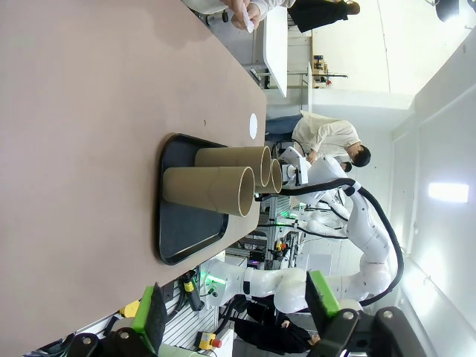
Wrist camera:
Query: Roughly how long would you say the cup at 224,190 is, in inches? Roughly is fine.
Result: Maybe 7 in.
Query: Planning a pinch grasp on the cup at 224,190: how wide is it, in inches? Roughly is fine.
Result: Best guess: 3 in.
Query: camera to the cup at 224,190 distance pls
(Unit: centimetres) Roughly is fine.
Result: I'd say 43 cm.
